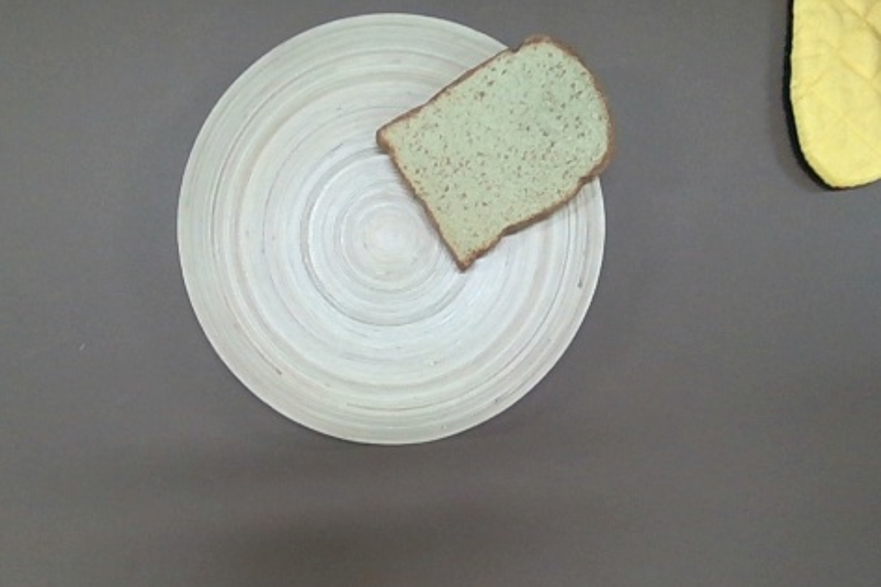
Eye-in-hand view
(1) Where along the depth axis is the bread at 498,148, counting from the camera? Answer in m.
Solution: 0.497 metres
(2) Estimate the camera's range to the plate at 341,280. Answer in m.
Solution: 0.540 metres
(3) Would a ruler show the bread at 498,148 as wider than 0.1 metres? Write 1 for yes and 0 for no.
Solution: 1
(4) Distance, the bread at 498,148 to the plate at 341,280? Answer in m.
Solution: 0.146 metres
